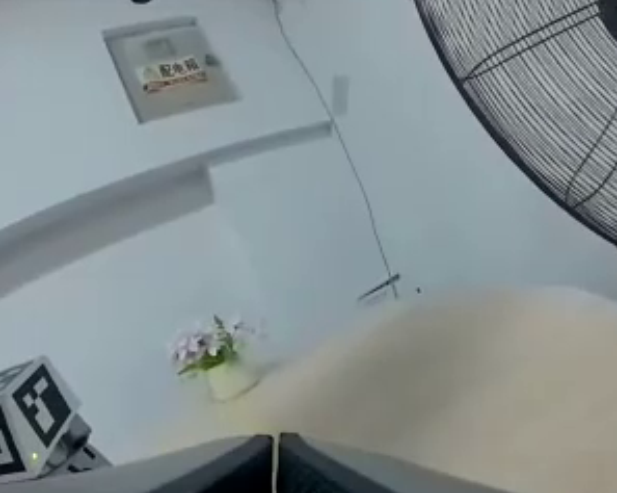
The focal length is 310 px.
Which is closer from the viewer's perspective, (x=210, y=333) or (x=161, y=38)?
(x=210, y=333)

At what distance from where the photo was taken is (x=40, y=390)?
0.184 m

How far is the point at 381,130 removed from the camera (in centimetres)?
139.4

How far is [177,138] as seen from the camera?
3.712 feet

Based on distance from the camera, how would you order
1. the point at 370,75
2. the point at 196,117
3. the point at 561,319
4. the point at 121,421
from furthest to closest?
the point at 370,75 → the point at 196,117 → the point at 121,421 → the point at 561,319

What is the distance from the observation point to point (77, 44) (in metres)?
1.045

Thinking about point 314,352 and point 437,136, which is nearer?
point 314,352

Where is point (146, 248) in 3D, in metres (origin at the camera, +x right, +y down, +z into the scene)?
(-0.622, -0.002, 1.119)

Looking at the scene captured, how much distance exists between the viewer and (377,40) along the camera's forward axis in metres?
1.260

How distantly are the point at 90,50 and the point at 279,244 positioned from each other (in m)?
1.173

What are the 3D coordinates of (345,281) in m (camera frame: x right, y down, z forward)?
(0.165, 0.153, 1.367)

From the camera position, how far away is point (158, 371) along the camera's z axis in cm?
101.4

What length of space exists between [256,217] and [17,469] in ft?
3.805

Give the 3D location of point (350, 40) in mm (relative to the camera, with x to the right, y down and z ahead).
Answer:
(202, -955, 1350)

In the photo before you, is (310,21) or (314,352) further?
(310,21)

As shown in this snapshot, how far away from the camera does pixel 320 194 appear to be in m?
1.428

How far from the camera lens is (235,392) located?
585mm

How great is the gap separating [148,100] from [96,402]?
1189mm

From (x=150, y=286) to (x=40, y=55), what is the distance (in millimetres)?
1103

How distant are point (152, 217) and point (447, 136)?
1.207m

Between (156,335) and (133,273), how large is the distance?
25.2 cm

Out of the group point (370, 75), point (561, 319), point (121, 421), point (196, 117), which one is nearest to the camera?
point (561, 319)

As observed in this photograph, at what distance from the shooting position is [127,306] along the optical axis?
102.8 cm
